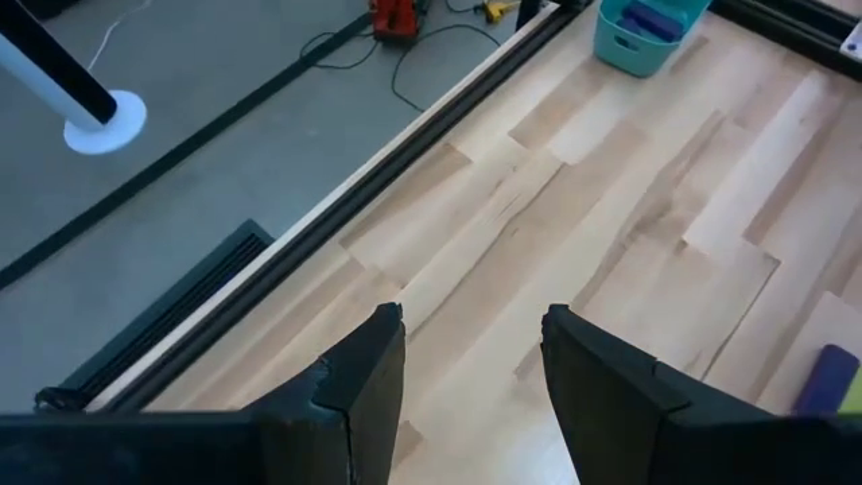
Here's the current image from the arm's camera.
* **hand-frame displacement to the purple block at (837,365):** right: 13.5 inches; down: 6.8 inches; forward: 8.9 inches
